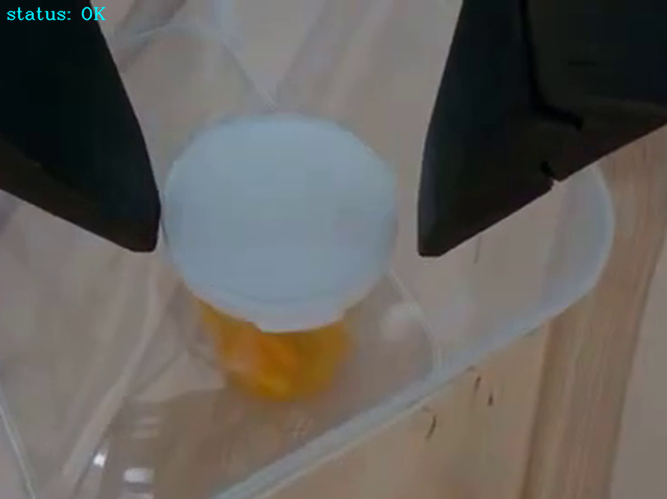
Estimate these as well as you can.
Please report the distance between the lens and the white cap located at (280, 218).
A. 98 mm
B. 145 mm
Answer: A.
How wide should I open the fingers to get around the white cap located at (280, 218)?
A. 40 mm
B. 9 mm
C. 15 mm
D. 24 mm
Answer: A.
